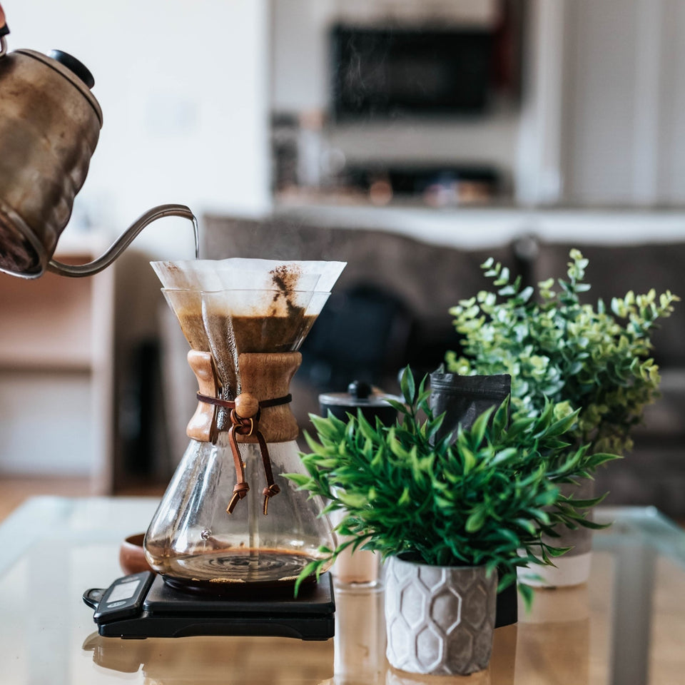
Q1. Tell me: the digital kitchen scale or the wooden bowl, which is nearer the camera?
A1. Going with the digital kitchen scale.

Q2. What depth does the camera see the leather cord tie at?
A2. Depth: 0.963 m.

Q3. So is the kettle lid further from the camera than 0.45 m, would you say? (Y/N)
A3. Y

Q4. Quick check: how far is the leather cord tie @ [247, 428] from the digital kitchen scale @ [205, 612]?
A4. Best guess: 0.134 m.

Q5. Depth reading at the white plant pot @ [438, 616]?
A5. Roughly 0.886 m from the viewpoint.

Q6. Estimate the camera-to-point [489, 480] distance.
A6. The depth is 0.872 m.

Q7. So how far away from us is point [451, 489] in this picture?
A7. Its depth is about 0.870 m.

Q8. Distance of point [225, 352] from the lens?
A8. Estimated at 0.959 m.

